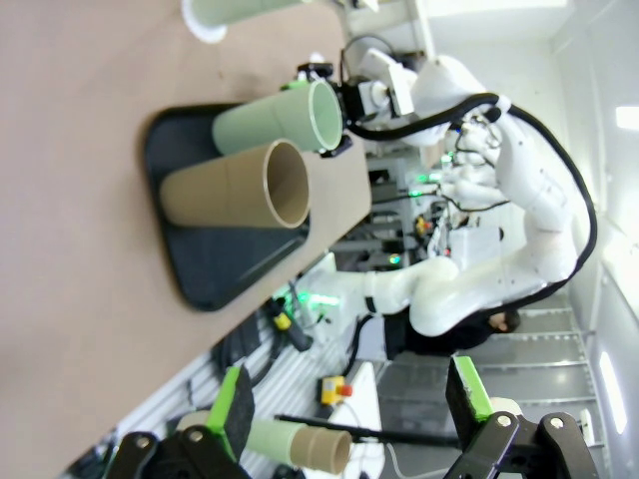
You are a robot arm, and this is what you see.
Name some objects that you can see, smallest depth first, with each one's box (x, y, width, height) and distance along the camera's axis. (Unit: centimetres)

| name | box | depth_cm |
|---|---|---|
| brown cup | [160, 140, 150, 89] | 39.3 |
| black tray | [144, 104, 166, 207] | 47.0 |
| brown cup | [291, 427, 60, 47] | 57.3 |
| yellow control box | [320, 376, 32, 29] | 101.8 |

